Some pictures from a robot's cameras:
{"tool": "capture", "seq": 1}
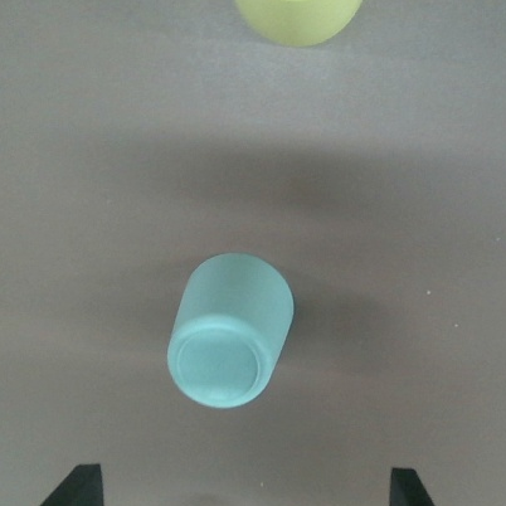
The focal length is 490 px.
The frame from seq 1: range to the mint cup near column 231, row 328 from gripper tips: 10.0 cm.
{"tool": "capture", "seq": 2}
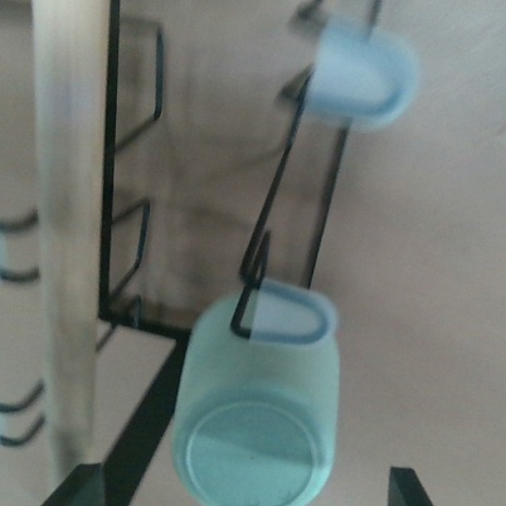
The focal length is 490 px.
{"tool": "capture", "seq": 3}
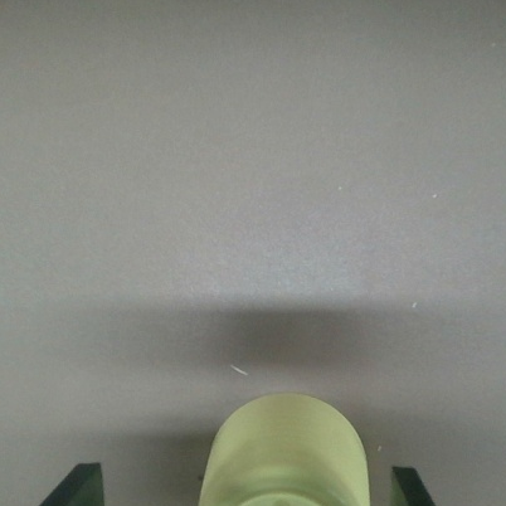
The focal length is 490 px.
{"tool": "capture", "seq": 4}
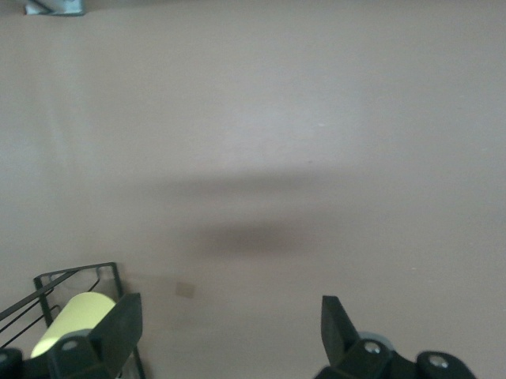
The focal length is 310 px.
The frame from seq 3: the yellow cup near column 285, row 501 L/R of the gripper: Right.
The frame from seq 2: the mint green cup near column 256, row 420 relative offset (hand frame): 0.1 cm to the right, 1.5 cm up, 1.6 cm forward.
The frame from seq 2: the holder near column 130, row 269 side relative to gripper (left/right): Left.
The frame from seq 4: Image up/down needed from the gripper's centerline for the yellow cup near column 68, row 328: Down.
